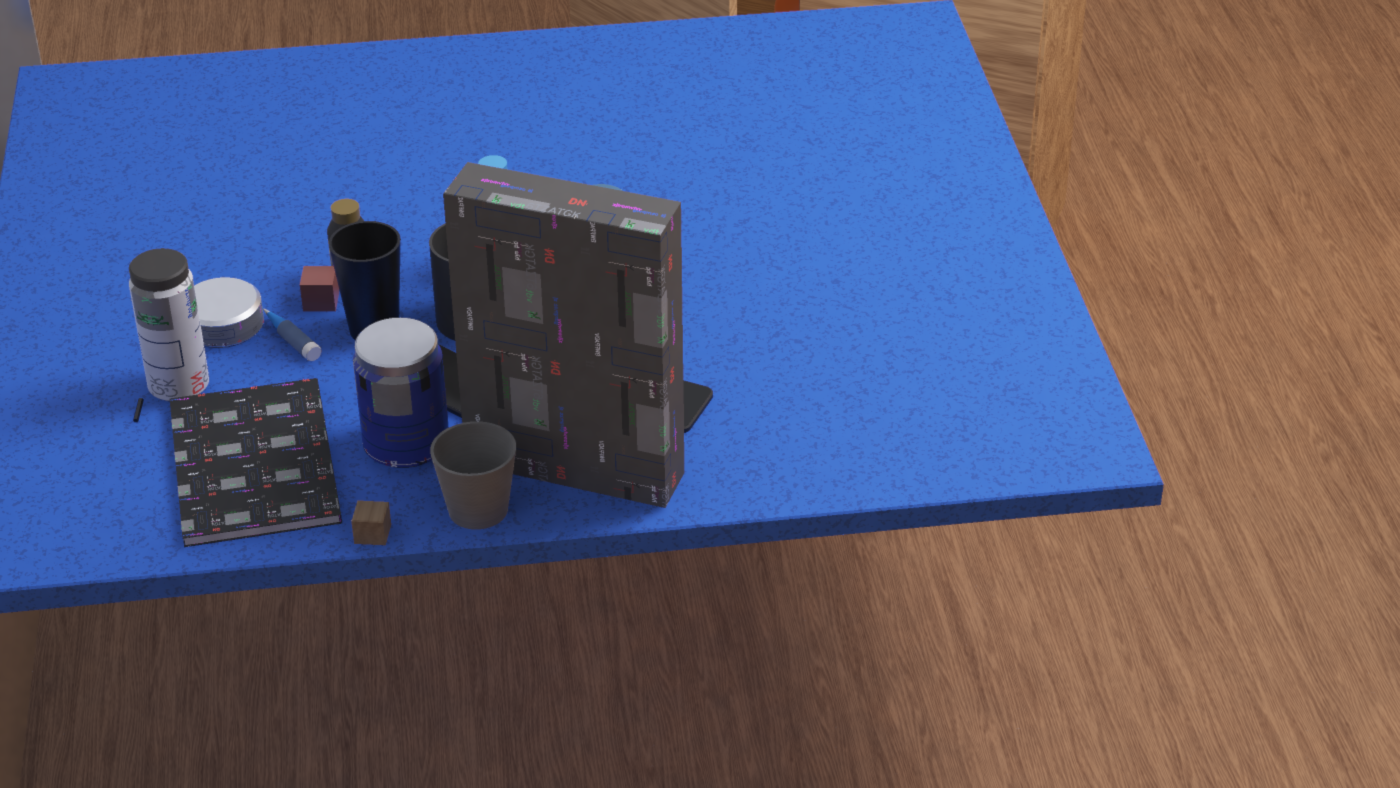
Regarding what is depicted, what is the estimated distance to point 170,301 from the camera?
239.0 centimetres

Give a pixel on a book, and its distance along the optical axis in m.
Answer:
(253, 462), 2.376 m

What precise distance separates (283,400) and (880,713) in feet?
3.038

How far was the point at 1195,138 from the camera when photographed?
4030 millimetres

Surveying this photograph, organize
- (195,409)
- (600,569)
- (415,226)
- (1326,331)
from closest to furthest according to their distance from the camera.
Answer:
(195,409) < (415,226) < (600,569) < (1326,331)

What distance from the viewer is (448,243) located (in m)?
2.228

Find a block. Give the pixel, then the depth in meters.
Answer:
(319, 289), 2.573 meters

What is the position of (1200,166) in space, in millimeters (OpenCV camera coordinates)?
(810, -368, 3963)

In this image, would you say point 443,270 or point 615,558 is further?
point 615,558

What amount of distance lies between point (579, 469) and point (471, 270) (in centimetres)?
23.2

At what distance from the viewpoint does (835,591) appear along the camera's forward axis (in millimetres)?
3174

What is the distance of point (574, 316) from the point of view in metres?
2.230

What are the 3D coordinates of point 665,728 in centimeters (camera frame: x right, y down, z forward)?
(-4.2, 40.8, 298.3)

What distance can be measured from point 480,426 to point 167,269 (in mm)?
353

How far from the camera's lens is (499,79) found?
2.962 metres

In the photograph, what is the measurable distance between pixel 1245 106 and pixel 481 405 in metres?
2.156

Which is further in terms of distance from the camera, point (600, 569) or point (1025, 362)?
point (600, 569)

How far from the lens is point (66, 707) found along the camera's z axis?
3017 millimetres

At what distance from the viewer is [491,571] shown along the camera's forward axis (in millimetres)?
3208
